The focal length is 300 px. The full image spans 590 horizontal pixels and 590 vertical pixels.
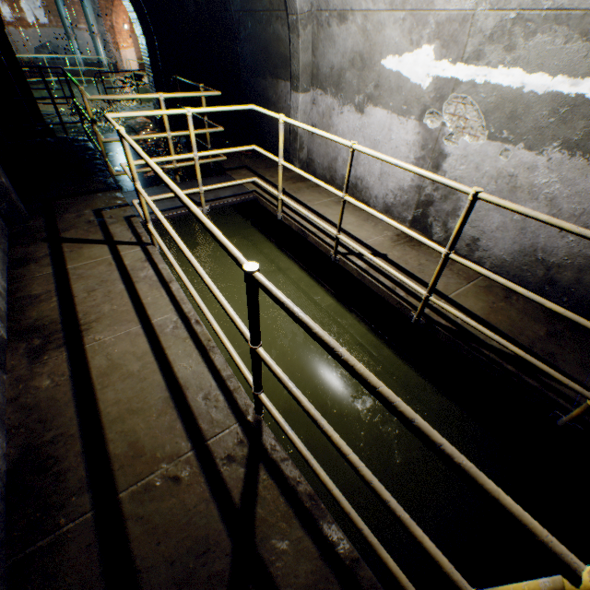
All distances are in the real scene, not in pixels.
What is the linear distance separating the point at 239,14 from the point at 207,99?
291cm

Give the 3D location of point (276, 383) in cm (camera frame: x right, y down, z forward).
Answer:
(-21, 101, 335)

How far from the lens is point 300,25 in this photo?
13.9ft

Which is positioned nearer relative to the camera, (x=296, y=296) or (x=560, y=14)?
(x=560, y=14)

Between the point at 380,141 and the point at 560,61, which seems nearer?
the point at 560,61

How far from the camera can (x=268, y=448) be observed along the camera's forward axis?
189 cm

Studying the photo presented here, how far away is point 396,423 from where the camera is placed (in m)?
3.08

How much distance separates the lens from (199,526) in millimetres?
1574

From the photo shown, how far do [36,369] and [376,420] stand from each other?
9.94ft

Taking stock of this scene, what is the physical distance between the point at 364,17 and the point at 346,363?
455 cm

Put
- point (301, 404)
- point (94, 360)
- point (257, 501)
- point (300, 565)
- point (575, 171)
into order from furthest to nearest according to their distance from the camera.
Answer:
point (575, 171) → point (94, 360) → point (257, 501) → point (300, 565) → point (301, 404)

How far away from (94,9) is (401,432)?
85.3 ft

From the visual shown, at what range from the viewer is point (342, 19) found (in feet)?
12.7

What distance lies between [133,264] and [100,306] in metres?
0.68

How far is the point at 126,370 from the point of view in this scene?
7.40 feet

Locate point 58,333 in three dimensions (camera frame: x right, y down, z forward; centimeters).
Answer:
(-199, 32, 248)

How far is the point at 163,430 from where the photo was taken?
193 cm

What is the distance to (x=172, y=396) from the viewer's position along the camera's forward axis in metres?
2.12

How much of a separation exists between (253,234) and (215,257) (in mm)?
878

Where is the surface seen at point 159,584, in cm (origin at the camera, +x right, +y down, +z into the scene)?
(-65, 138, 141)

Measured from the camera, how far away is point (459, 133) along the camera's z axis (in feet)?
10.8

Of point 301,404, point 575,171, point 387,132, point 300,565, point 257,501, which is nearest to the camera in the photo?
point 301,404

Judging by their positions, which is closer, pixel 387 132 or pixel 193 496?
pixel 193 496
